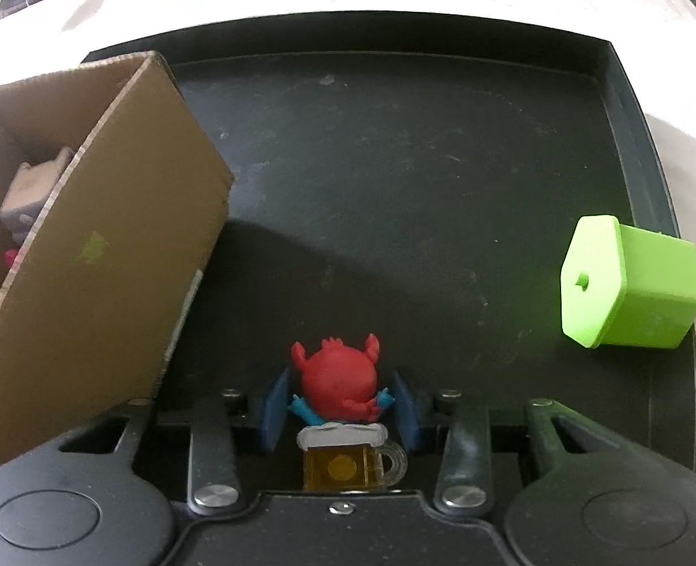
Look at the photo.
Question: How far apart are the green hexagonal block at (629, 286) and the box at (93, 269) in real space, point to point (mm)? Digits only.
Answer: 183

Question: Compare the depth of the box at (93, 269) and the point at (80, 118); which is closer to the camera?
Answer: box at (93, 269)

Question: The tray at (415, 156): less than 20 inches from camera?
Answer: yes

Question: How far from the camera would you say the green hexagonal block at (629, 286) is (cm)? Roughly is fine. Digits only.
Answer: 13

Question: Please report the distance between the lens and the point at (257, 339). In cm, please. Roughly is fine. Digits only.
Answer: 18

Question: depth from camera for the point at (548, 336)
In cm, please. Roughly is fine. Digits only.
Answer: 17

